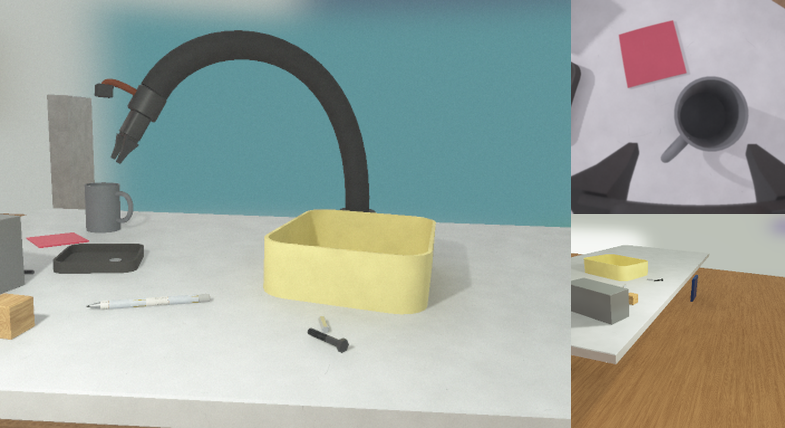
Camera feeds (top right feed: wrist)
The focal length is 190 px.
**Tell me if the mug located at (708, 116) is nearer to the camera than 20 inches. Answer yes or no.**
Yes.

**Tell me if pixel (635, 54) is nearer to the camera than 5 inches. Answer yes or no.**
No.

**Tell me if the tile located at (651, 54) is nearer to the camera than 4.8 inches. Answer yes or no.**
No.

**Tell me if pixel (665, 7) is nearer to the camera than 4.4 inches. Answer yes or no.**
No.

